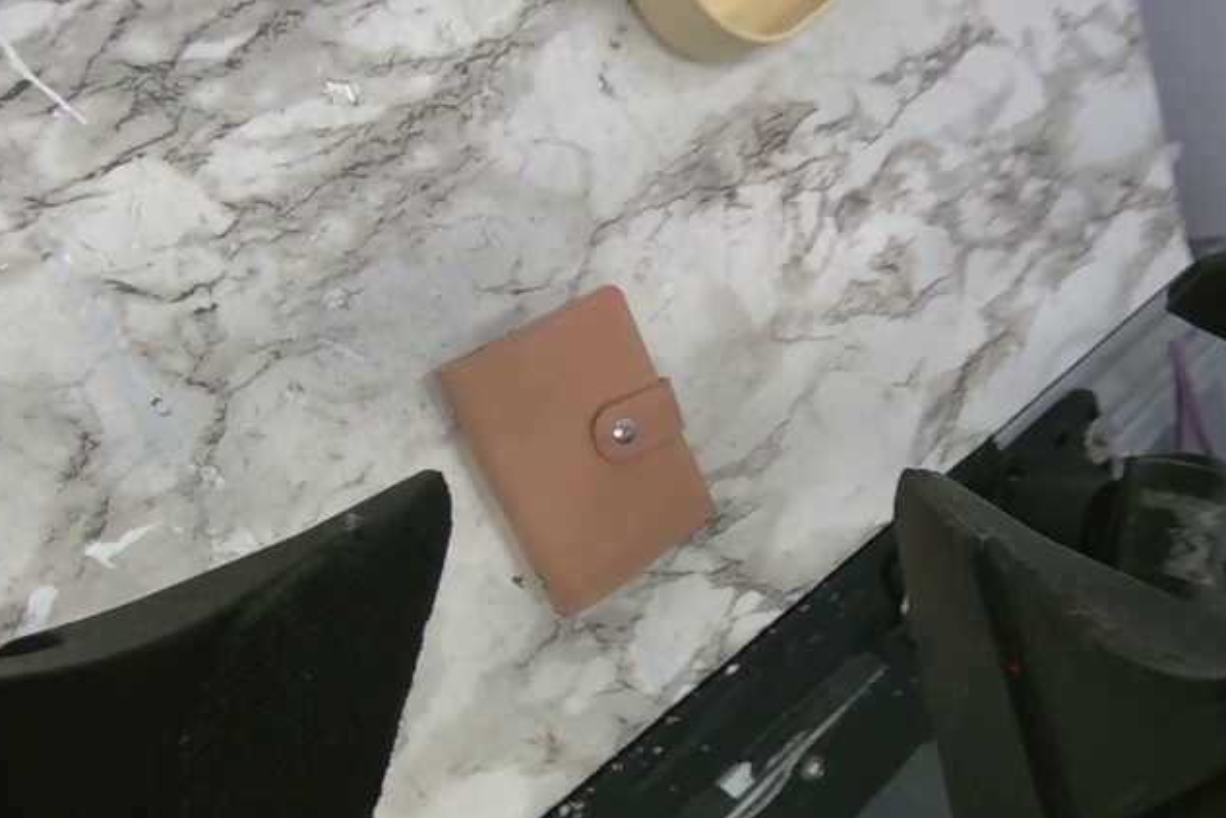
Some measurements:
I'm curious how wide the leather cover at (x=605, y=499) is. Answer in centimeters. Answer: about 7.7cm
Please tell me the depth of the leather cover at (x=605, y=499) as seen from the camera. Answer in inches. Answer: about 12.5in
